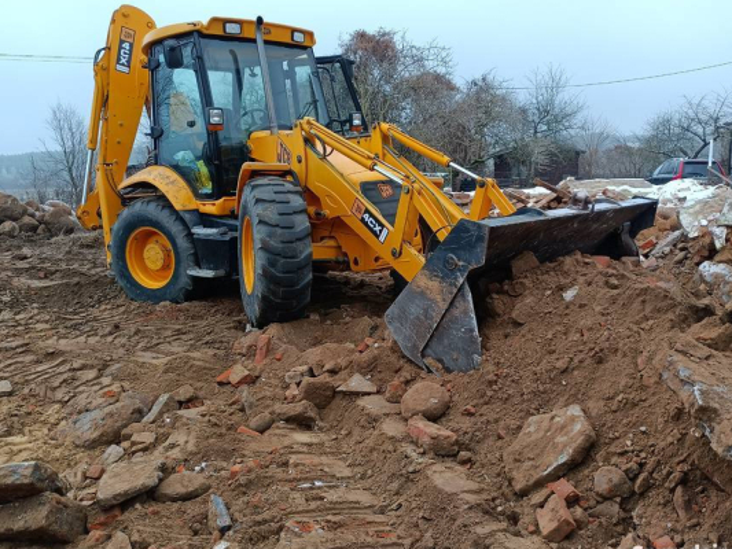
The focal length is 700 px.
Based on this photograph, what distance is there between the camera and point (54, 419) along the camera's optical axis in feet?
15.1

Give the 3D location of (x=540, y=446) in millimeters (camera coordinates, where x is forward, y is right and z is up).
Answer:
(3287, 821, -811)

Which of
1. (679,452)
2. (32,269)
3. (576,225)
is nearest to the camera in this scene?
(679,452)

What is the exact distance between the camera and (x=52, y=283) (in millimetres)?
8682

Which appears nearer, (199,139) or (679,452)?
(679,452)

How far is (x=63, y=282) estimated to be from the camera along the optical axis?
28.3 feet

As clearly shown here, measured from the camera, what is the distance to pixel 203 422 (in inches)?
165

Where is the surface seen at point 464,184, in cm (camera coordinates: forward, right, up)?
(2069, 292, 266)

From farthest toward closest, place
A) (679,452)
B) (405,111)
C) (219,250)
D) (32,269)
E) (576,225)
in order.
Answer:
1. (405,111)
2. (32,269)
3. (219,250)
4. (576,225)
5. (679,452)

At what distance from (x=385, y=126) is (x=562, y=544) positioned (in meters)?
4.43

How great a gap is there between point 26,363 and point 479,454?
12.9ft

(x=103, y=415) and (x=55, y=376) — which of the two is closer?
(x=103, y=415)

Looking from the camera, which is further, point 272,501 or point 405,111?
point 405,111

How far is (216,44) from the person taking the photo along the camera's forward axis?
6.59 meters

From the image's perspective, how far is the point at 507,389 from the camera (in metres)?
3.87

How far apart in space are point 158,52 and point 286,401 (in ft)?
14.3

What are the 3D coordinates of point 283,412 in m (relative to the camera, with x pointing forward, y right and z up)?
(4.23, -0.49, -0.83)

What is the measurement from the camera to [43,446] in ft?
13.8

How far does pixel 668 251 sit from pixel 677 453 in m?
5.31

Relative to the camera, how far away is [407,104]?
22.6 metres

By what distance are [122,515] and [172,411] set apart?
1201mm

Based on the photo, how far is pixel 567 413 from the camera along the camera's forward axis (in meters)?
3.38

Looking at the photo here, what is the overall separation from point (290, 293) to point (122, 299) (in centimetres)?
309
